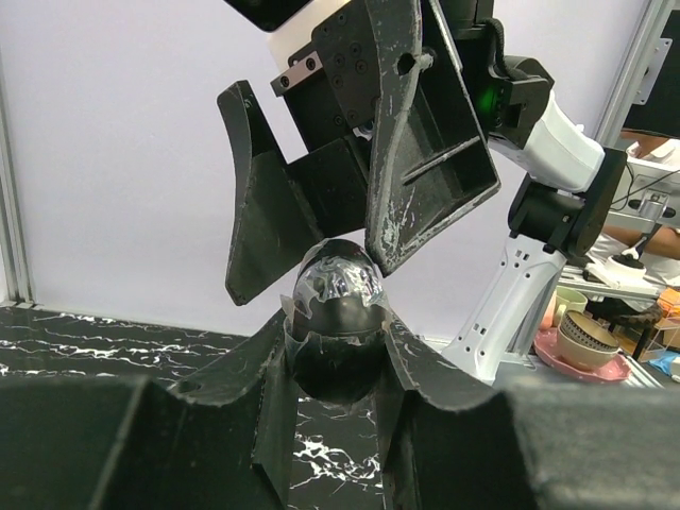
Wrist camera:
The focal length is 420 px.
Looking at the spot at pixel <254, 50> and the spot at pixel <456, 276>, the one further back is the spot at pixel <456, 276>.
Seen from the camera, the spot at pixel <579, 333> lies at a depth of thirty-two inches.
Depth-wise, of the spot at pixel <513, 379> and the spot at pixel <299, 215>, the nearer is the spot at pixel <299, 215>.
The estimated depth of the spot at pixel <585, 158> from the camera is seventeen inches.
